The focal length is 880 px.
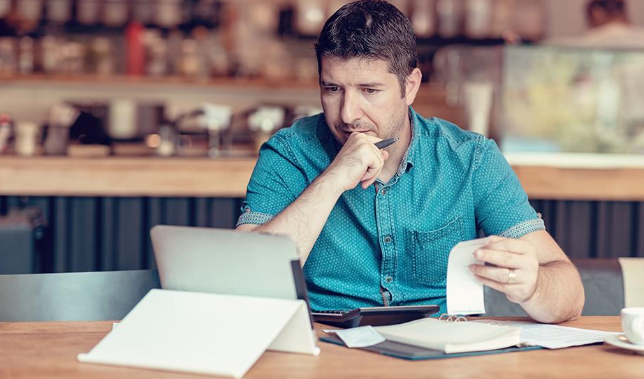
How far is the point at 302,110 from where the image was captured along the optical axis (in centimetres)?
439

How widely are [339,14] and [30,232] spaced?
4.56 ft

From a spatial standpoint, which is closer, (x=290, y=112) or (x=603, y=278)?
(x=603, y=278)

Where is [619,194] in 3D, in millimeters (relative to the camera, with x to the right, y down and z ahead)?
(1209, 20, 3552)

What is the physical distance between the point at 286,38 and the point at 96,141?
217 centimetres

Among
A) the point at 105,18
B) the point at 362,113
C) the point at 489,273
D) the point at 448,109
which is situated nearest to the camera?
the point at 489,273

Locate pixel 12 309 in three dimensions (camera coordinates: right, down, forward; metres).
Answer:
(-0.61, 0.23, 1.71)

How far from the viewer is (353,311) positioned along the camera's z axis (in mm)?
1519

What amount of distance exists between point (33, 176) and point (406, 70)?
2.04 meters

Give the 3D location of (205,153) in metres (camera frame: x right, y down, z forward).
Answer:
(-0.54, -0.16, 4.01)

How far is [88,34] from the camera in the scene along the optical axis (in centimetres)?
578

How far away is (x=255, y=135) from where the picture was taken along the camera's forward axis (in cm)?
430

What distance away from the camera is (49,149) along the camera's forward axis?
380 cm

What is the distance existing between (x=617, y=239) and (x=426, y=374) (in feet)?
8.57

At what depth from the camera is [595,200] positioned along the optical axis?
11.8ft

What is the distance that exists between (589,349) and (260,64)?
466 cm

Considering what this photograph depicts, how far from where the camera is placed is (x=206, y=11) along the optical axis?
562cm

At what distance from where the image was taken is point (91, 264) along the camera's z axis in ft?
11.6

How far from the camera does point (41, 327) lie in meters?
1.57

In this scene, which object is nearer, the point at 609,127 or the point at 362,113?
the point at 362,113

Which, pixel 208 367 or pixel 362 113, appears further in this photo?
pixel 362 113

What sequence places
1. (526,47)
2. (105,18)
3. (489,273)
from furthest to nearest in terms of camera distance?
(105,18) → (526,47) → (489,273)

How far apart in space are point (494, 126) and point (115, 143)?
1854 millimetres
